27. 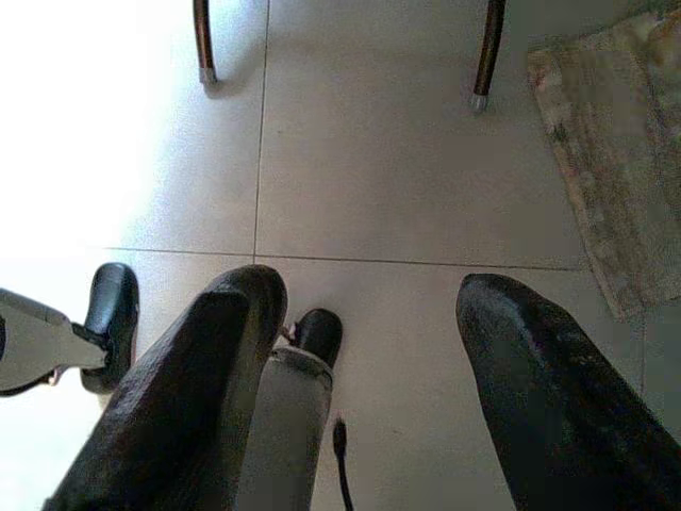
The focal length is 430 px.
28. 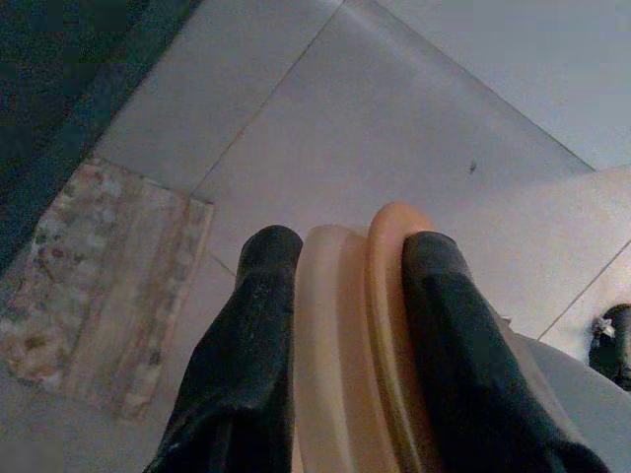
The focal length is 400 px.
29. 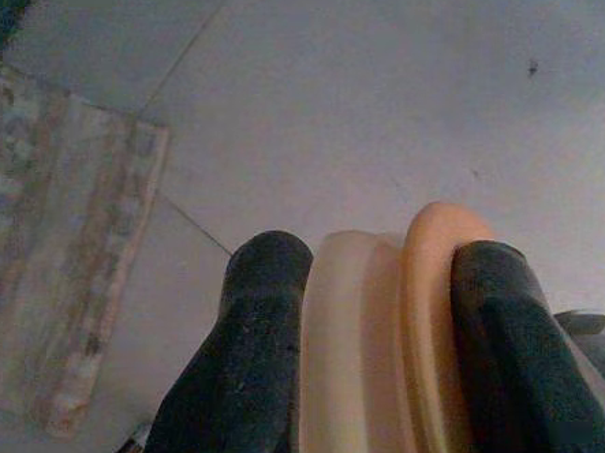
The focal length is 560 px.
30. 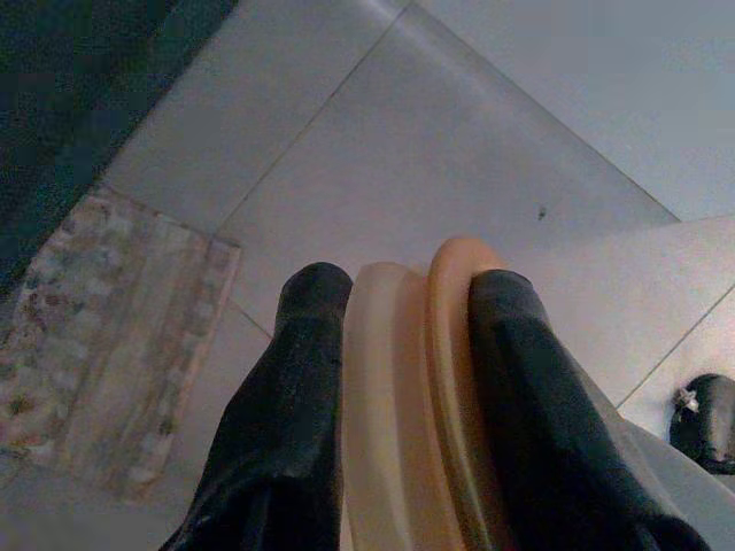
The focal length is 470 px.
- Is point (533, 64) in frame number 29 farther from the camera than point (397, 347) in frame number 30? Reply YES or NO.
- YES
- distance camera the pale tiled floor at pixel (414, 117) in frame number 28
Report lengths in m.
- 0.640 m
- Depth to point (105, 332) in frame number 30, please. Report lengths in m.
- 0.697 m
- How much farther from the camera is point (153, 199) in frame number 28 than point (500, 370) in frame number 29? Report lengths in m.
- 0.631 m
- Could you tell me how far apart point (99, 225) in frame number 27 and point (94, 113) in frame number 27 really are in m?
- 0.180 m
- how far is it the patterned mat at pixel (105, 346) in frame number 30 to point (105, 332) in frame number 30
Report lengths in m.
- 0.021 m
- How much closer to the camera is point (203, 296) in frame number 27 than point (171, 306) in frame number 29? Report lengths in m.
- 0.634 m
